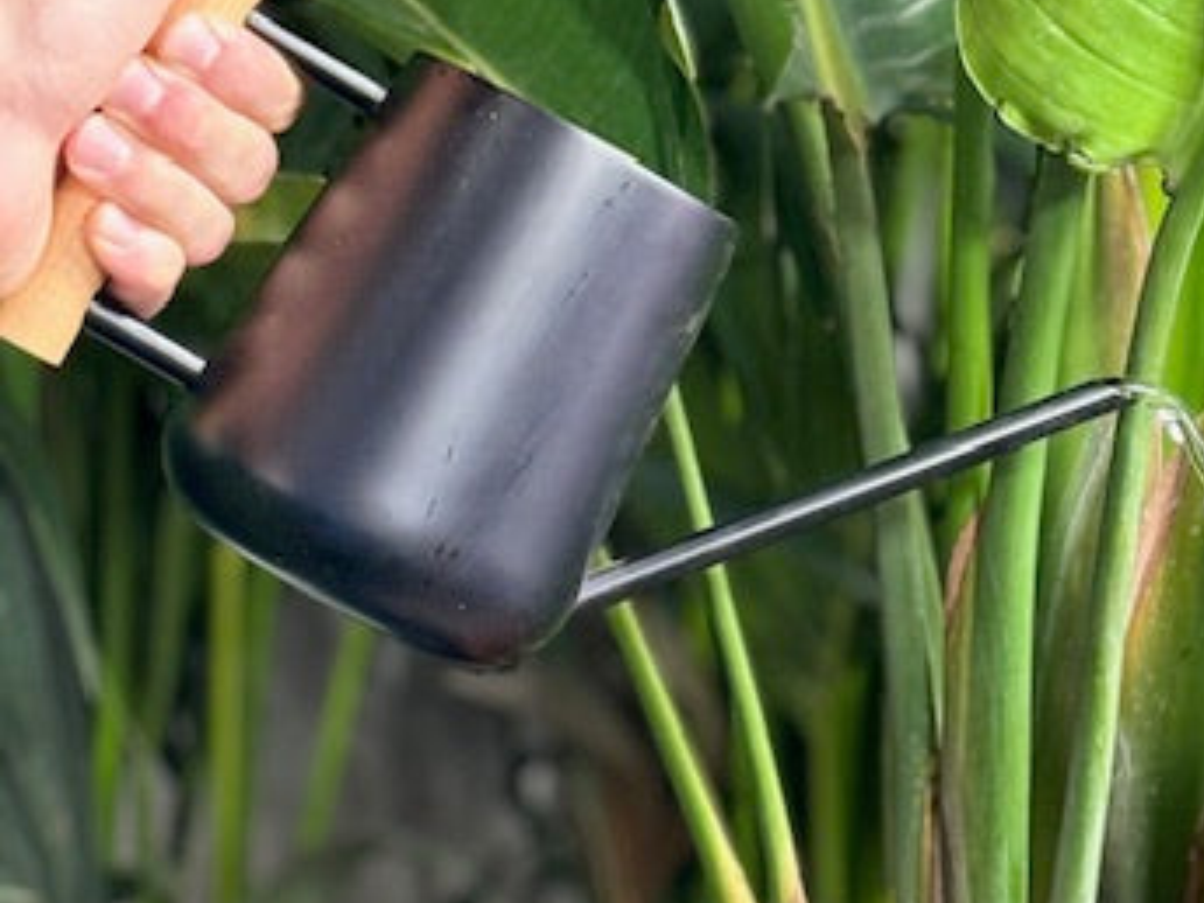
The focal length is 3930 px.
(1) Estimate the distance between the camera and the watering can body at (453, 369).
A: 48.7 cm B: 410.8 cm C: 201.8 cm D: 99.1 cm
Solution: D
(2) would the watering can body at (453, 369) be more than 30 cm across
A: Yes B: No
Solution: B
